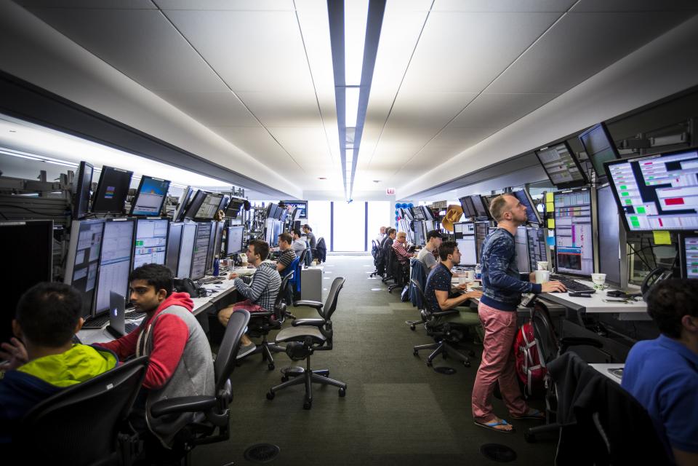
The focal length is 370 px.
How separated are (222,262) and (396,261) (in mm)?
3521

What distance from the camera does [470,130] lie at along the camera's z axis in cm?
531

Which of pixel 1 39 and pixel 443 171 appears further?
pixel 443 171

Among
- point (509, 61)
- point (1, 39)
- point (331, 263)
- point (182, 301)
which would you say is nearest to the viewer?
point (182, 301)

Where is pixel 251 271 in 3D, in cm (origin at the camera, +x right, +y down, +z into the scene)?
(-126, 50, 472)

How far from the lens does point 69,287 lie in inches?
50.7

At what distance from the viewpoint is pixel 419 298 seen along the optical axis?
13.6 ft

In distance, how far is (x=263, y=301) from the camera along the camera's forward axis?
3.54 meters

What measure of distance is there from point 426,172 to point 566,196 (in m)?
6.88

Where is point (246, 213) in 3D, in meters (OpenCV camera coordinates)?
(-1.76, -0.33, 6.33)

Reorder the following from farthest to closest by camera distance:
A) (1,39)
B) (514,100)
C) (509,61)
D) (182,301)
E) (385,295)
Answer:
(385,295)
(514,100)
(509,61)
(1,39)
(182,301)

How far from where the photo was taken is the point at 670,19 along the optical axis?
93.0 inches

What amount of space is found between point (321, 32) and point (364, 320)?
3.82 metres

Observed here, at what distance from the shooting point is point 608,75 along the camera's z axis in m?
3.11

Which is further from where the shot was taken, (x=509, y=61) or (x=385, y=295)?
(x=385, y=295)

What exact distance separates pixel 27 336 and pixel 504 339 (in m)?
2.41

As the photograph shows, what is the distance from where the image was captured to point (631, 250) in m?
2.81

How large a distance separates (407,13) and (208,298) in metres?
2.64

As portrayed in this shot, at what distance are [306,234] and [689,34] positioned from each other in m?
7.37

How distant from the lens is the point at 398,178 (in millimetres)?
11367

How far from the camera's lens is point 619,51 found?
2.81 m

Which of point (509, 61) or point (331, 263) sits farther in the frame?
point (331, 263)

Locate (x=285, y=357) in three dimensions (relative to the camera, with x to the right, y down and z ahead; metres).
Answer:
(-0.67, 1.31, 3.88)
